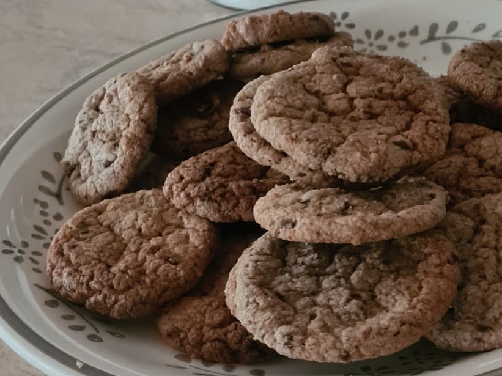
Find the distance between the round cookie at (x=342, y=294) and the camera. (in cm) roughly 33.6 centimeters
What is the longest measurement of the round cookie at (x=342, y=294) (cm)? roughly 7.3 centimeters
